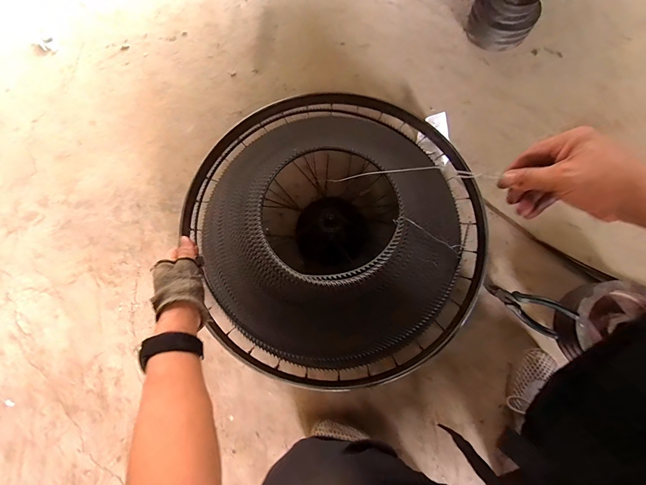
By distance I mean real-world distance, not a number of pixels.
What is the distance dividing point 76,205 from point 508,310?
1012 millimetres

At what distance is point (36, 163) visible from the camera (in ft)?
2.593

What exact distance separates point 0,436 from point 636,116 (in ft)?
5.090

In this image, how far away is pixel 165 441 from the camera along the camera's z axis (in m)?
0.293

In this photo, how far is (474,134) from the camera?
0.773 metres

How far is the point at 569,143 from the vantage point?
32.5 cm

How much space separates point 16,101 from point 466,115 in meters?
1.163

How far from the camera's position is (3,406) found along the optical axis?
0.656 metres

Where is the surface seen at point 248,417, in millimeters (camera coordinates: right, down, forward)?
(-149, 349, 633)

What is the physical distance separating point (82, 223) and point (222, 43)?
1.924 ft

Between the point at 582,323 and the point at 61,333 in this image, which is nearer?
the point at 582,323

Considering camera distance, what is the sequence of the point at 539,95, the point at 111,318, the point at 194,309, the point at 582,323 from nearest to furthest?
the point at 194,309
the point at 582,323
the point at 111,318
the point at 539,95

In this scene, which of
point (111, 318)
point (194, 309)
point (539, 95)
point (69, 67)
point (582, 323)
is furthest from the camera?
point (69, 67)

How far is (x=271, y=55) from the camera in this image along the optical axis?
848mm

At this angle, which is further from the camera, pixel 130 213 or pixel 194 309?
pixel 130 213

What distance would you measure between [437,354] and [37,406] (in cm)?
81.8

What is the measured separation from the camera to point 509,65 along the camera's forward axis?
814mm

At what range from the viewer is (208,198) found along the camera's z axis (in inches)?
26.54

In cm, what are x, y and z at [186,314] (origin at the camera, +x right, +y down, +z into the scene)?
(-17.2, 9.1, 39.8)

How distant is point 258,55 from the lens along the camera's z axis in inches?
33.34

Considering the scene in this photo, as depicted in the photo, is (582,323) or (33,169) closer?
(582,323)

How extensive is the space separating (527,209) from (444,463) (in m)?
0.514

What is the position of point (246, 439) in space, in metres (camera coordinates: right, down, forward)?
(-0.151, 0.388, 0.624)
